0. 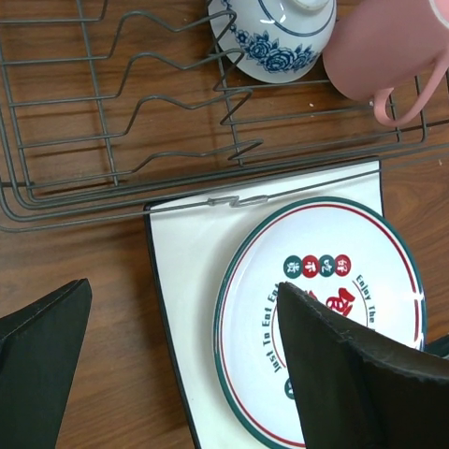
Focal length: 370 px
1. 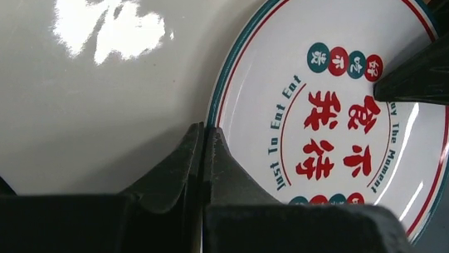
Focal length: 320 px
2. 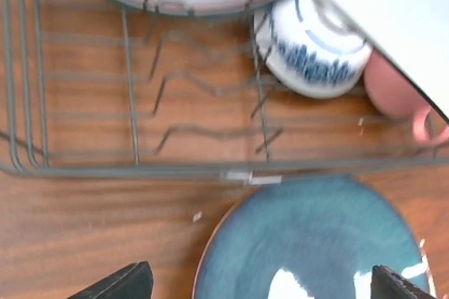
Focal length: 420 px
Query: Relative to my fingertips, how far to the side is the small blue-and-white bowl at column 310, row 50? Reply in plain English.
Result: The sideways correction needed to align the end effector with the small blue-and-white bowl at column 310, row 50 is 3.3 cm to the right.
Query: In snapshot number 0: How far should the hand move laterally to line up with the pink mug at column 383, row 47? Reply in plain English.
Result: The left/right gap between the gripper fingers and the pink mug at column 383, row 47 measures 15.9 cm to the right.
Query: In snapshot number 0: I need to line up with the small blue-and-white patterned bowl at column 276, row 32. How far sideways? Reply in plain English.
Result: To line the gripper up with the small blue-and-white patterned bowl at column 276, row 32, it needs to move 6.8 cm to the right.
